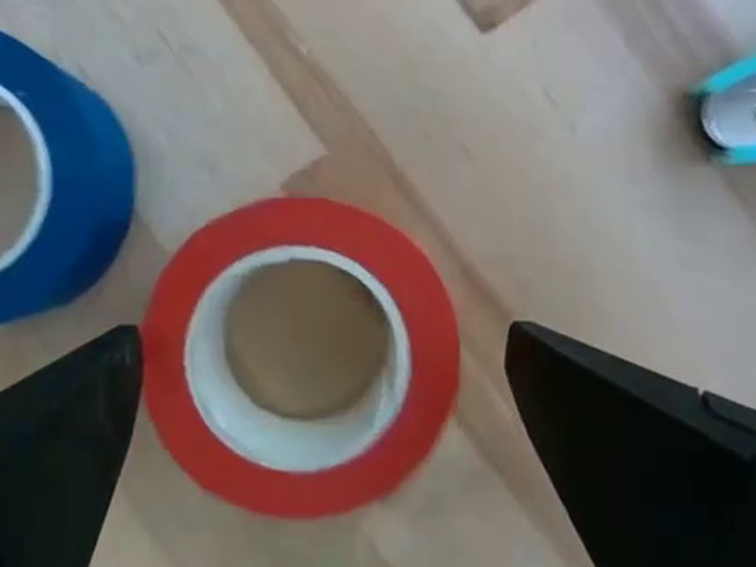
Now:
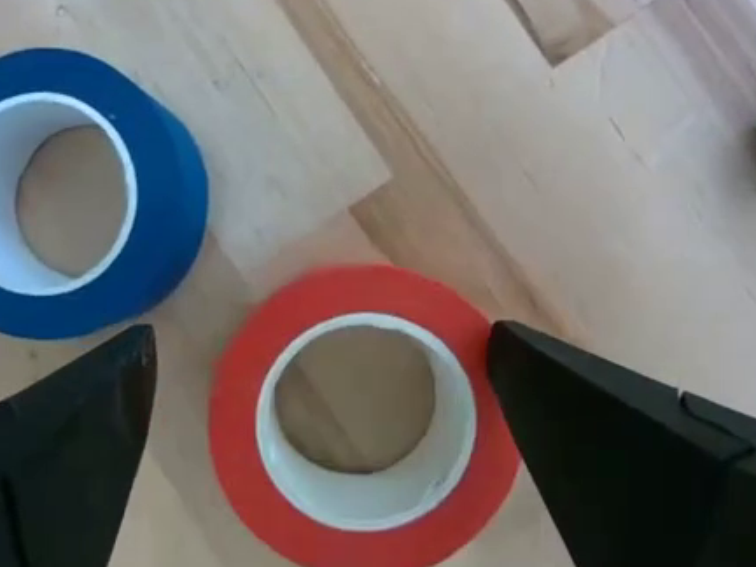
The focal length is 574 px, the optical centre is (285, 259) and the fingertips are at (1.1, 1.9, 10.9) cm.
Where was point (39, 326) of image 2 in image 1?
out of view
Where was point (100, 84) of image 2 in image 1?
[7, 59]
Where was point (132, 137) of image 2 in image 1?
[43, 114]
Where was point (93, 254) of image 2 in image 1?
[9, 238]
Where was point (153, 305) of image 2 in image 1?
[82, 290]
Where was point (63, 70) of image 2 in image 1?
out of view
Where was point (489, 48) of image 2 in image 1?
[419, 15]
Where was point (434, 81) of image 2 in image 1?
[365, 52]
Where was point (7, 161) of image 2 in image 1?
out of view
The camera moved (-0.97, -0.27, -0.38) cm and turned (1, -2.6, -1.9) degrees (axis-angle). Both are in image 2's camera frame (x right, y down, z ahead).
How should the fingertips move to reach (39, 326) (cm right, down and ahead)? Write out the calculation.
In image 1: out of view, so can't triangulate
Estimated depth ≈ 12.0 cm
Right of the camera = (x - centre x) * depth / focal length = (39 - 285) * 12.0 / 574 = -5.1 cm
Down from the camera = (y - centre y) * depth / focal length = (326 - 259) * 12.0 / 574 = 1.4 cm
From the fingertips = (right, down, depth) - fingertips = (-5.1, 1.4, 12.0) - (1.1, 1.9, 10.9) = (-6.2, -0.5, 1.1) cm
Between the fingers? no
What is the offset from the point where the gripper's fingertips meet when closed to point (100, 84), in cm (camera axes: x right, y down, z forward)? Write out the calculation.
In image 1: (7, 59)
Lens distortion: small
With the camera's turn undone = (7, 59) rotated by (-1, 2.6, 1.9) degrees = (46, 66)
Disparity in x = 46 - 100 = -54 px
Pixels from centre = 46 - 285 = -239 px
Depth = (focal length * move right - pixels from centre * move ahead) / disparity = (574 * (-0.97) - (-239) * (-0.38)) / (-54) = (-556.78 - 90.82) / (-54) = -647.6 / (-54) = 12.0 cm
Right of the camera = (x - centre x) * depth / focal length = (100 - 285) * 12.0 / 574 = -3.9 cm
Down from the camera = (y - centre y) * depth / focal length = (84 - 259) * 12.0 / 574 = -3.7 cm
From the fingertips = (right, down, depth) - fingertips = (-3.9, -3.7, 12.0) - (1.1, 1.9, 10.9) = (-5.0, -5.6, 1.1) cm
Between the fingers? no
